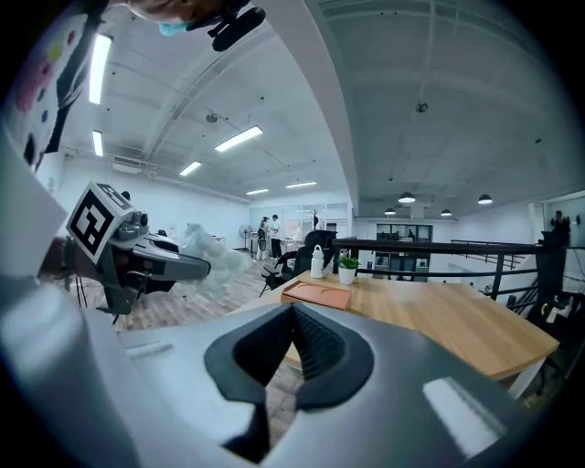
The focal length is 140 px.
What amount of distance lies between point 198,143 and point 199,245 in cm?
500.5

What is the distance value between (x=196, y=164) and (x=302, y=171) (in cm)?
381.9

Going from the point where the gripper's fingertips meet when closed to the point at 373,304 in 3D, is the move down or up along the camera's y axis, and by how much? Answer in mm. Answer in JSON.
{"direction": "down", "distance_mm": 264}

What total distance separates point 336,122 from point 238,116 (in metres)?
2.728

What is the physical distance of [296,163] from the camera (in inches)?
186.53

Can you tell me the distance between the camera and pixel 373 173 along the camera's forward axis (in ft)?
14.304

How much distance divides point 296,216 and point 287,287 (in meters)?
5.352

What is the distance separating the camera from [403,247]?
0.872 meters

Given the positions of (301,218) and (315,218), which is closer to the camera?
(315,218)

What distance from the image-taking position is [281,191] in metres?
6.190

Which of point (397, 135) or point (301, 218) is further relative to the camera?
point (301, 218)

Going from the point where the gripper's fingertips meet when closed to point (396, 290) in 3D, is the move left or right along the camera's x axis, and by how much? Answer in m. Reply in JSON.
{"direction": "right", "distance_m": 0.606}

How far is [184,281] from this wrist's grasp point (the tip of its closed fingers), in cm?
15.0

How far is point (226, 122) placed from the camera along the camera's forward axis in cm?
267.8

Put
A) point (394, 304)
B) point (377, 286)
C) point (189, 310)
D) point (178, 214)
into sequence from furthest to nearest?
point (178, 214)
point (189, 310)
point (377, 286)
point (394, 304)

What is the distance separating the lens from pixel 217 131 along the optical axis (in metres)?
2.937

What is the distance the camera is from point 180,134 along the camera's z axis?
274.2 cm

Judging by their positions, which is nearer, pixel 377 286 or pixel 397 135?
pixel 377 286

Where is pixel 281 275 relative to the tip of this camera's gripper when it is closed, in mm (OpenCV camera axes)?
(-130, 504, 1669)

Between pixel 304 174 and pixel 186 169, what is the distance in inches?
171.75

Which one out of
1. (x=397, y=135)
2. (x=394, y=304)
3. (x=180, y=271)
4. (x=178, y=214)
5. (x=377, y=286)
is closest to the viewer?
(x=180, y=271)

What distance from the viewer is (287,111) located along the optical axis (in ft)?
8.108

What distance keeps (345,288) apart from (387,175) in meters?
5.481

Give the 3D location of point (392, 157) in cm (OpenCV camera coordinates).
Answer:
(307.5, -230.9, 332.7)

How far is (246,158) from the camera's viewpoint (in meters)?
4.415

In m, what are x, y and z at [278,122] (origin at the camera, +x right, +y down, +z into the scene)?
(-0.321, -2.720, 2.849)

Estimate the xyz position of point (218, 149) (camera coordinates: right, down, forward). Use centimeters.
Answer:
(-161.2, -187.3, 258.4)
